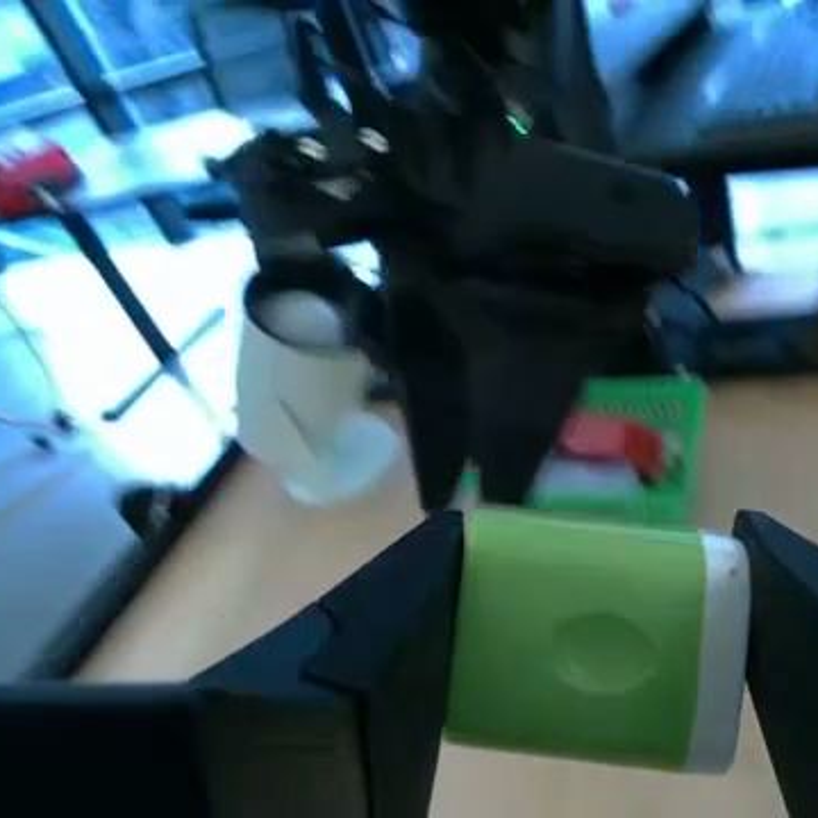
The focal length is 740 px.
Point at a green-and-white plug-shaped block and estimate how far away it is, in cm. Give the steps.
Pixel: (598, 657)
Opposite edges: (587, 757), (614, 525)
Size in pixels = sqrt((614 - 587)**2 + (757 - 525)**2) = 234 px
Real size ~ 2.9 cm
Depth = focal length * real size / size in pixels = 740 * 2.9 / 234 = 9.2 cm
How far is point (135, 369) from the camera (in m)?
3.081
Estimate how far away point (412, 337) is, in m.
0.287
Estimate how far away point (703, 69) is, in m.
1.005
